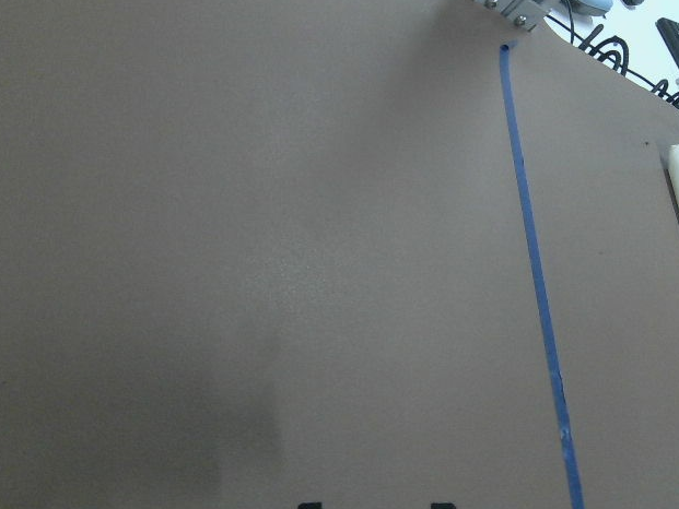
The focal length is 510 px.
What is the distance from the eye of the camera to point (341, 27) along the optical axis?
1.007ft

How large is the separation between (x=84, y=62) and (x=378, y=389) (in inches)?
7.45

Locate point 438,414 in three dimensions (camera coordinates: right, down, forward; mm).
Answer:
(47, 76, 241)

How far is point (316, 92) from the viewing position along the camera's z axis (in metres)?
0.28

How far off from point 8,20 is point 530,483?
0.32 meters

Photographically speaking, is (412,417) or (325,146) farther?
(325,146)

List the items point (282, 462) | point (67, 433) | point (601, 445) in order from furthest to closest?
point (601, 445)
point (282, 462)
point (67, 433)

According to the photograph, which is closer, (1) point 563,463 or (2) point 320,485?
(2) point 320,485

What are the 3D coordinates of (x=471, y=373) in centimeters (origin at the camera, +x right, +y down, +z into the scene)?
(6.8, 6.1, 26.1)

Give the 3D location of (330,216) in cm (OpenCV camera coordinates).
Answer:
(-0.4, -1.9, 25.1)

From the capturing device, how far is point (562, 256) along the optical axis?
338mm

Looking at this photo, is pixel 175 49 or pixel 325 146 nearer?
pixel 175 49

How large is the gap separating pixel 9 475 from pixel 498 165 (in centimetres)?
30.3

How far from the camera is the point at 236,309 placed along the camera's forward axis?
20.9 cm

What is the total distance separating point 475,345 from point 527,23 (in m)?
0.28

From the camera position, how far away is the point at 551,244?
33.6cm

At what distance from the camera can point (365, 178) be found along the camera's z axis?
10.73 inches

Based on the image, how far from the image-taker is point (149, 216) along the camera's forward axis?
8.05 inches

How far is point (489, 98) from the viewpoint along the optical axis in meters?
0.36

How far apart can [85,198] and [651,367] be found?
1.173 ft

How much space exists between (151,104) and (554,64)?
34.8 centimetres

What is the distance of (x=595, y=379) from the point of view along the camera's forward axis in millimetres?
309

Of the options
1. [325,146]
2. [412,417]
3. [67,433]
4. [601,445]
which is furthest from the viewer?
[601,445]
